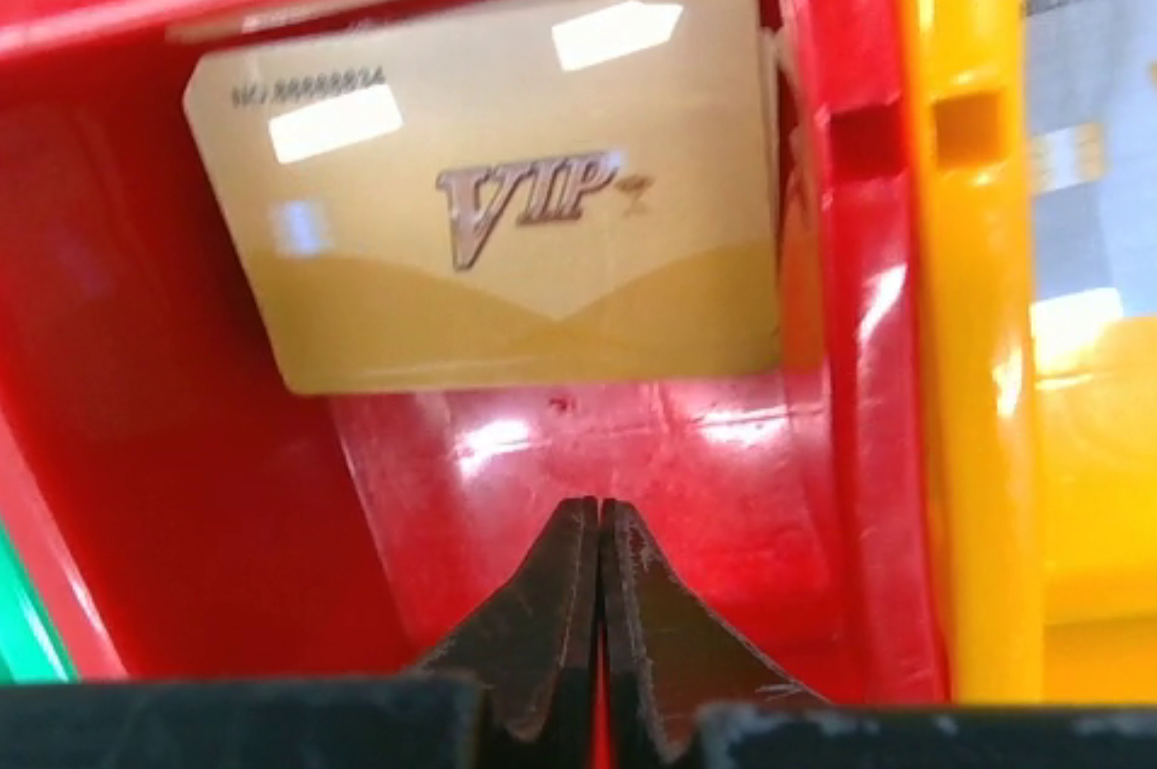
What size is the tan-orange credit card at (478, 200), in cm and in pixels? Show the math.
Real span ≈ 8.7 cm
Edge pixels: (228, 226), (770, 170)
Span in pixels = √((770 − 228)² + (226 − 170)²) = 545 px
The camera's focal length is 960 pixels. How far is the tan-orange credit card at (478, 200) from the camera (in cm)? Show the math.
Distance from the camera = focal length × real span ÷ span in pixels = 960 × 8.7 ÷ 545 = 15.3 cm
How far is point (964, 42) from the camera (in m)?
0.088
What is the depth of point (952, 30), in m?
0.088
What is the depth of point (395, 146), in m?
0.145
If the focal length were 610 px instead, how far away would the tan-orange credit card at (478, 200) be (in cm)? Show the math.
Distance from the camera = focal length × real span ÷ span in pixels = 610 × 8.7 ÷ 545 = 9.7 cm
